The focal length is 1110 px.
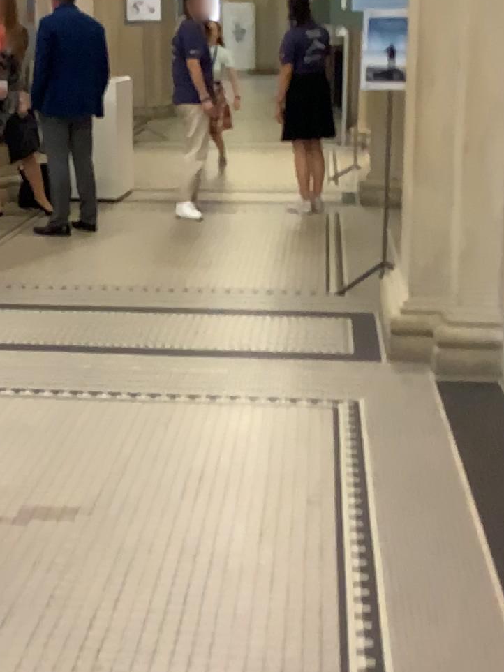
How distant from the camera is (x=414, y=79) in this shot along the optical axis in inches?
188

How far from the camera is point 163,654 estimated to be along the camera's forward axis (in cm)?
266

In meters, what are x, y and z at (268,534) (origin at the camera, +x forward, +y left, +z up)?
(3.25, -0.04, -0.56)

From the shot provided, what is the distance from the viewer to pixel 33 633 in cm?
274

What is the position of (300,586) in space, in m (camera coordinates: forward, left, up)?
(2.97, -0.12, -0.65)

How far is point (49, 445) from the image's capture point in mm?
3895

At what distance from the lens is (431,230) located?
190 inches

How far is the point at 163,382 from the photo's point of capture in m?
4.58

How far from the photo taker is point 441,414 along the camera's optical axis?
422 centimetres

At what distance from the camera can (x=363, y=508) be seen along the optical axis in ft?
11.3

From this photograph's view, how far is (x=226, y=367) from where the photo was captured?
15.7 feet
